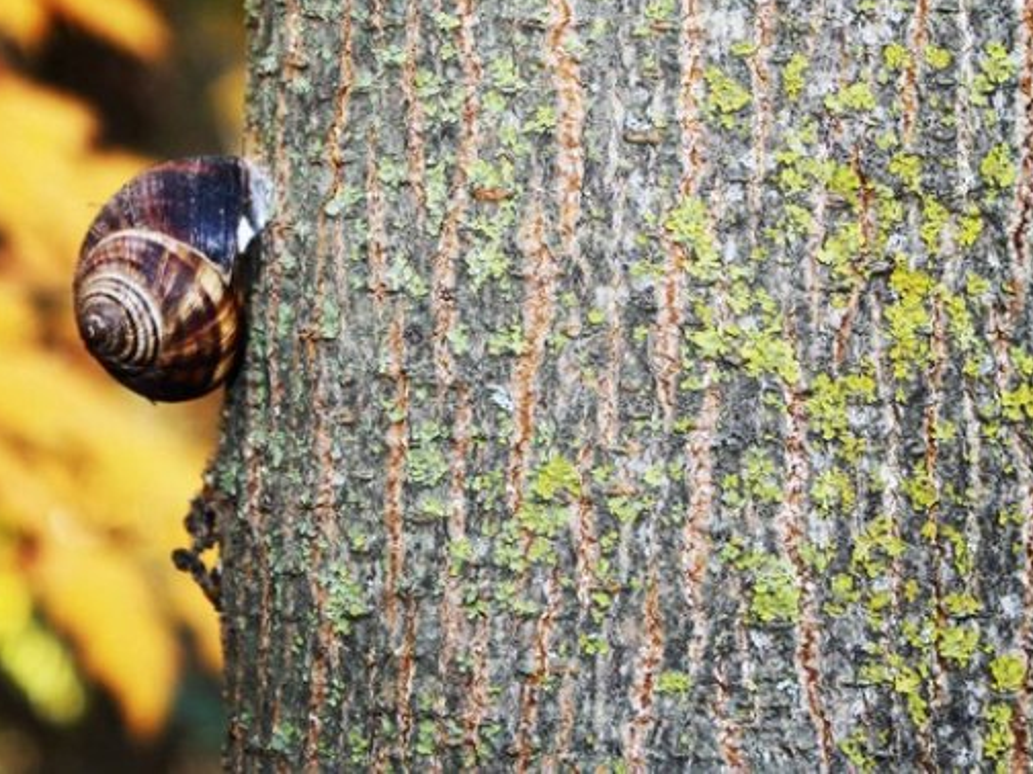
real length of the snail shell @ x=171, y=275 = 0.037 m
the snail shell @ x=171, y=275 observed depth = 0.358 m
